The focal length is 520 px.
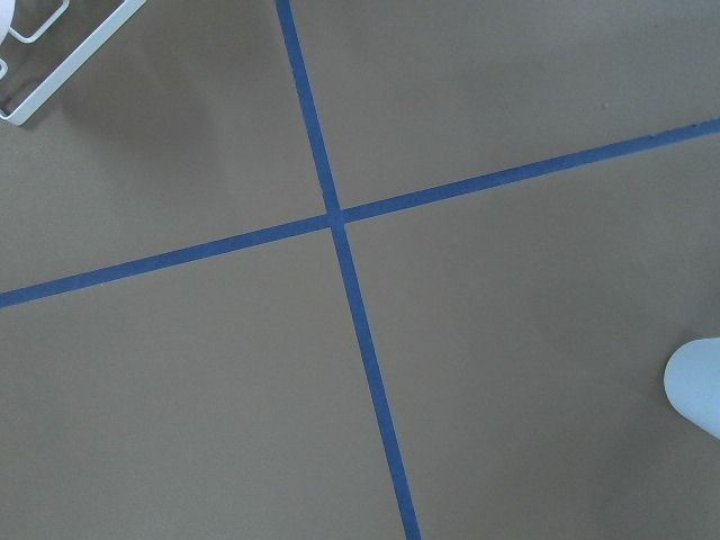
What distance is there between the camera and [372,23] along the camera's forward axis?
377mm

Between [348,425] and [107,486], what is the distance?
0.569ft

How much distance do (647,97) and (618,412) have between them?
0.225 meters

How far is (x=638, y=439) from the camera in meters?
0.364

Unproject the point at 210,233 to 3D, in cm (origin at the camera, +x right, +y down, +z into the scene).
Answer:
(-10.6, -2.8, 37.1)

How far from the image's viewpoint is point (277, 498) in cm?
36.3

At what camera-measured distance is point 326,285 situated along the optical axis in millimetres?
369

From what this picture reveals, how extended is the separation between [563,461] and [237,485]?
0.227 m

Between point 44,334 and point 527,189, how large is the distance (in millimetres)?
356

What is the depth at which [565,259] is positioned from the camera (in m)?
0.369

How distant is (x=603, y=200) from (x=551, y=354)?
4.54 inches

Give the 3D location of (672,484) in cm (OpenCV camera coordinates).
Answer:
(21.7, 14.7, 36.2)

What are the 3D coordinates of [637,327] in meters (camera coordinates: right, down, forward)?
(0.194, 0.039, 0.367)

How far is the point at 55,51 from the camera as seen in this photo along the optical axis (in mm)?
374

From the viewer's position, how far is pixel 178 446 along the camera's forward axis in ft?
1.198

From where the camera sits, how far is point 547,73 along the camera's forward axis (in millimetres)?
375

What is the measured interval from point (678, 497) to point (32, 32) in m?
0.564

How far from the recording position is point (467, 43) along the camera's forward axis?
37.6cm
